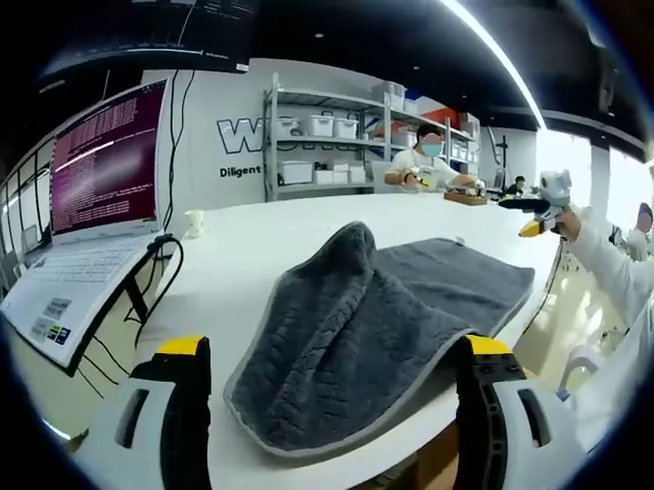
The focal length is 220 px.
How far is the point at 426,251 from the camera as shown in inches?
19.61

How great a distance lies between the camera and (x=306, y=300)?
31.7 cm

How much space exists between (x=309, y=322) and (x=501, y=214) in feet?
4.53

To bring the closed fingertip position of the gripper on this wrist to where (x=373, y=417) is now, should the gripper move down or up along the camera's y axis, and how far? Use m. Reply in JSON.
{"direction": "down", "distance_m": 0.101}

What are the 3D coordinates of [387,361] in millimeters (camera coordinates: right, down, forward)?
(61, 126, 202)

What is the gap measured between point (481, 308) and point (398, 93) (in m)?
3.31

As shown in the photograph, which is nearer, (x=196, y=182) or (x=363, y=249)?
(x=363, y=249)

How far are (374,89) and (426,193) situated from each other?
235.4 centimetres

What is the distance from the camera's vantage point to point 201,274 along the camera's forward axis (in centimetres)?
40.3

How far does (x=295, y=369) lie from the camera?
187 millimetres

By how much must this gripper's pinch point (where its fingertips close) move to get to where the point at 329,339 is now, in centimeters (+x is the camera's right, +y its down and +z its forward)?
(0.1, 5.4, 9.8)

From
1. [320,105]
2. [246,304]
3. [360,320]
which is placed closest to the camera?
[360,320]

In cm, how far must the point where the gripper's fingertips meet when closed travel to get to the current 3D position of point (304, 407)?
10.1

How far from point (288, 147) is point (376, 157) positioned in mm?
1406

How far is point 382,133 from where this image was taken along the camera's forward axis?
289.3 cm

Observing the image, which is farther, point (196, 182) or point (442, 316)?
point (196, 182)

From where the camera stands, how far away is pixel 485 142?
13.322 feet

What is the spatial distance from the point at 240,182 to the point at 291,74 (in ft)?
5.75

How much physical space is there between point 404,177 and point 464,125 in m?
4.00

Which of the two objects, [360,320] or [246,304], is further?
[246,304]

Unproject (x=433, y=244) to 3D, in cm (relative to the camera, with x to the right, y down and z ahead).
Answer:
(28.1, 0.0, 54.8)

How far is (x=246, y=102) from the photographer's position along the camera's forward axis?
7.381 ft

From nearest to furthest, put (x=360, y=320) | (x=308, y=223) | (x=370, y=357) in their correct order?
(x=370, y=357) < (x=360, y=320) < (x=308, y=223)

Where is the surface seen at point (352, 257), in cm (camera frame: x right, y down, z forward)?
(3.2, 2.0, 33.6)

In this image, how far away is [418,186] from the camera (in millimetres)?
1797

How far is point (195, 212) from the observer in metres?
0.61

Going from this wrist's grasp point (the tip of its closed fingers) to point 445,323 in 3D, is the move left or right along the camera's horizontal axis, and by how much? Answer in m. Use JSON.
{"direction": "right", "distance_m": 0.128}
